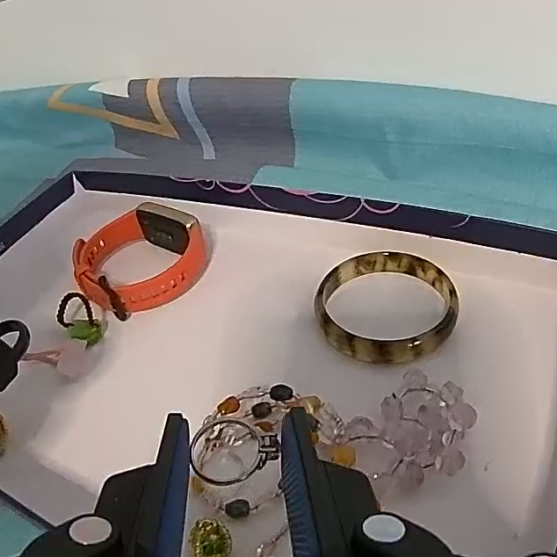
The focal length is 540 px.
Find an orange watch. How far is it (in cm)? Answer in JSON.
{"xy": [176, 231], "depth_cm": 27.3}
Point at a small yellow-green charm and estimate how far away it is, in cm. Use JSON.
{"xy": [210, 540], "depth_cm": 15.9}
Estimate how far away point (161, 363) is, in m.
0.229
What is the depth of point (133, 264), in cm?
28.8
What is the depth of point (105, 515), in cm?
8.3
